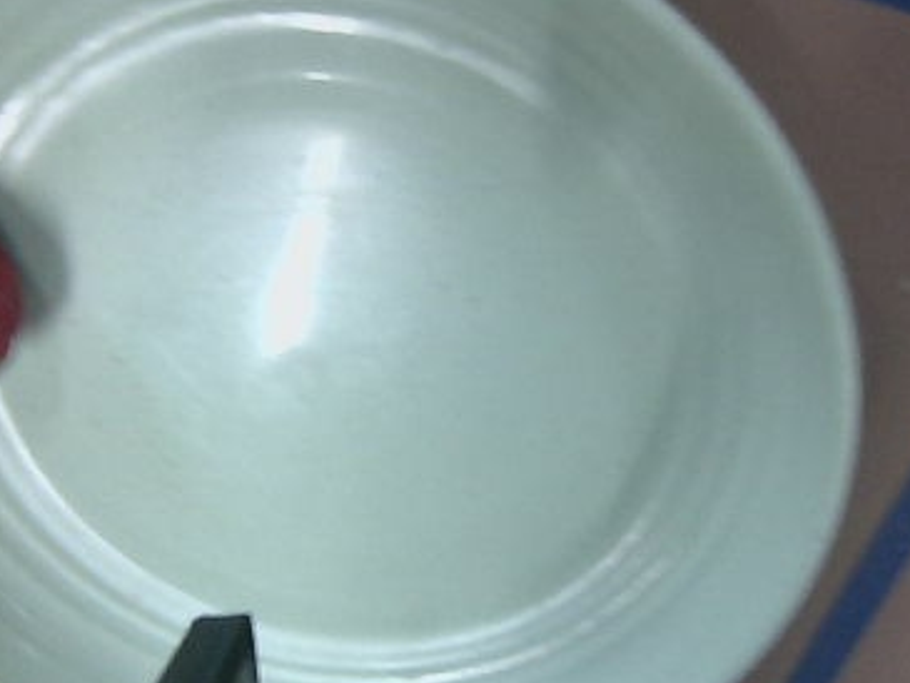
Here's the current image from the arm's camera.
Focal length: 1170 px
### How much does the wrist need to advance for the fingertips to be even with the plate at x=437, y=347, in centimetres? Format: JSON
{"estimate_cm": 6.3}

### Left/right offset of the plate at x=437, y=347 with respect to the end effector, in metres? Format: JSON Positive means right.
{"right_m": -0.028}

